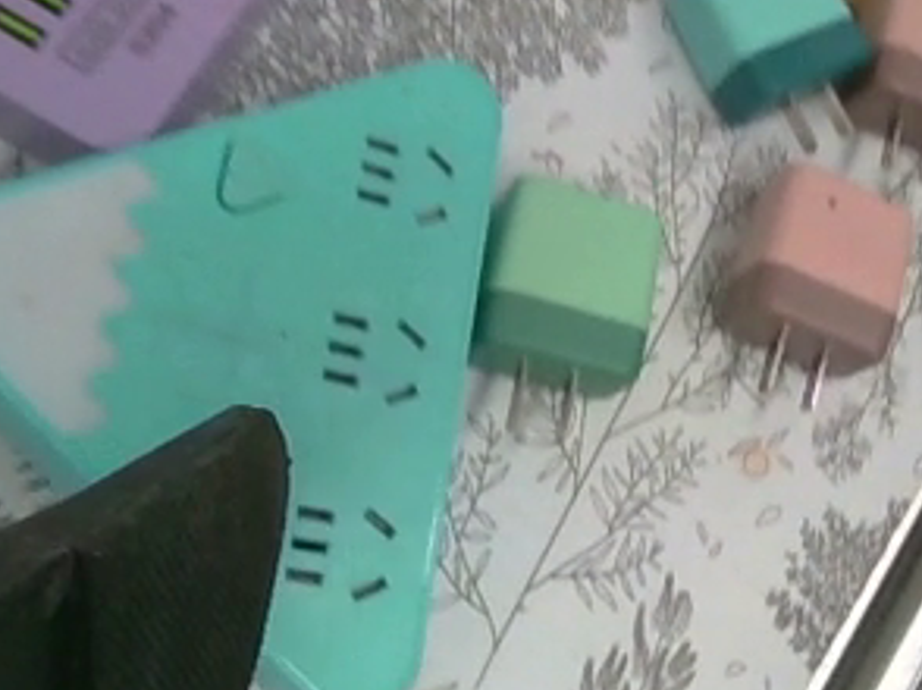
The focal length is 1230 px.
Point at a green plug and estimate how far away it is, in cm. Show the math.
Pixel: (575, 255)
Opposite edges: (549, 383), (587, 193)
Apparent size = sqrt((587 - 549)^2 + (383 - 193)^2) = 194 px
Physical size: about 4.8 cm
Distance from the camera = focal length * physical size / apparent size = 1230 * 4.8 / 194 = 30.4 cm
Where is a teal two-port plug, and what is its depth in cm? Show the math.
Pixel: (769, 36)
Opposite edges: (700, 83), (841, 1)
Apparent size = sqrt((841 - 700)^2 + (83 - 1)^2) = 163 px
Physical size: about 4.5 cm
Distance from the camera = focal length * physical size / apparent size = 1230 * 4.5 / 163 = 34.0 cm
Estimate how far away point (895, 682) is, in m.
0.327
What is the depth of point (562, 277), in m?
0.295
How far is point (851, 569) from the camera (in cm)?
33.0
